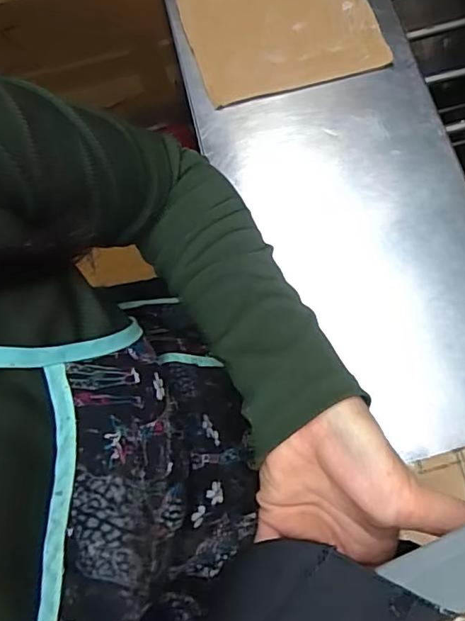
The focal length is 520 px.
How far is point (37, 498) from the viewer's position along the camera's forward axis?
0.232 metres

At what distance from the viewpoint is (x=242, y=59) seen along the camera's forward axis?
50.5cm

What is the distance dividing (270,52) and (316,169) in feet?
0.450

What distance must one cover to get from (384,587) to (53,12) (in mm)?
818

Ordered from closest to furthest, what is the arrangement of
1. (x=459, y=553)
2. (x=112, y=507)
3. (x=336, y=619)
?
(x=459, y=553)
(x=336, y=619)
(x=112, y=507)

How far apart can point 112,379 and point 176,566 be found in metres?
0.208

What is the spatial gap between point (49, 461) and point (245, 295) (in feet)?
0.400

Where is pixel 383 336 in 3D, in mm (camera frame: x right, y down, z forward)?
(132, 21, 435)

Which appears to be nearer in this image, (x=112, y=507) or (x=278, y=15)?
(x=112, y=507)

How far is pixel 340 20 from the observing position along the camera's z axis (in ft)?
1.632

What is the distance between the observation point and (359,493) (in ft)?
0.784

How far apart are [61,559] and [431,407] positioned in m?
0.289

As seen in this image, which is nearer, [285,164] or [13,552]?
[13,552]

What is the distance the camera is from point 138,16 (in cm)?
73.9

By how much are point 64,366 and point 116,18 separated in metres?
0.680

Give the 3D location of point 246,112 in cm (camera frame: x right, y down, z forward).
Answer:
(1.5, -20.0, 50.2)

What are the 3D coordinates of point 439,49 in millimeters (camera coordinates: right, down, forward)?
(308, -389, 695)

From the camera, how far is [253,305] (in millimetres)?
286

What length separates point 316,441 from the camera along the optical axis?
24.9cm

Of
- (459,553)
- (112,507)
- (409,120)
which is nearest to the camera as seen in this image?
(459,553)

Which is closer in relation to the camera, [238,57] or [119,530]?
[119,530]

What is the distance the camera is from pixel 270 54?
1.648 ft

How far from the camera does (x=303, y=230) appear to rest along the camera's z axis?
0.470 m
